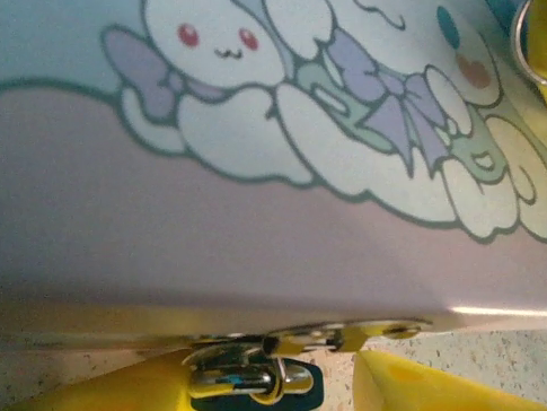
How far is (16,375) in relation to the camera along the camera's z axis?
83mm

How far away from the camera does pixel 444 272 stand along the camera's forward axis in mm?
49

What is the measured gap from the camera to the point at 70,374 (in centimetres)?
8.8

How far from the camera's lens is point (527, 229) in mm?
61

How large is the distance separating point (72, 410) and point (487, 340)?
0.163m

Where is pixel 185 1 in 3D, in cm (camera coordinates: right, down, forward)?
(-0.7, -1.7, 3.7)

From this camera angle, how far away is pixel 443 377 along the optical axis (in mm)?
76

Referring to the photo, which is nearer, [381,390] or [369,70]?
[369,70]

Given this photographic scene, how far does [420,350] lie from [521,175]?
102 mm

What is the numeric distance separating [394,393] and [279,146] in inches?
2.02

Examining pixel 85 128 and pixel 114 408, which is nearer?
pixel 85 128

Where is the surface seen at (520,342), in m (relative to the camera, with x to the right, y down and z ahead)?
(0.108, 0.060, 0.190)

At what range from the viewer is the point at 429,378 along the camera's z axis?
7.6cm

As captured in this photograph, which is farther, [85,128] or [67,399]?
[67,399]

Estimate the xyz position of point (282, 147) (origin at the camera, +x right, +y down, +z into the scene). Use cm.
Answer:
(0.1, -0.5, 3.9)

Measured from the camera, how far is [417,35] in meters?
0.061

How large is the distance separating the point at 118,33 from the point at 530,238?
0.192 ft

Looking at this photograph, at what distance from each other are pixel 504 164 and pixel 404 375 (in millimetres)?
41

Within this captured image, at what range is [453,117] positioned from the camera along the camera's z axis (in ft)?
0.195

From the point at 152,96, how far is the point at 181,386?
58 millimetres

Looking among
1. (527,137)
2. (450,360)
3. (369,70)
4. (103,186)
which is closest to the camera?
(103,186)

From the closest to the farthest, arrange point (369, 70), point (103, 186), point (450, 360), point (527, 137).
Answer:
point (103, 186) → point (369, 70) → point (527, 137) → point (450, 360)

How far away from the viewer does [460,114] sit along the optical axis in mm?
61
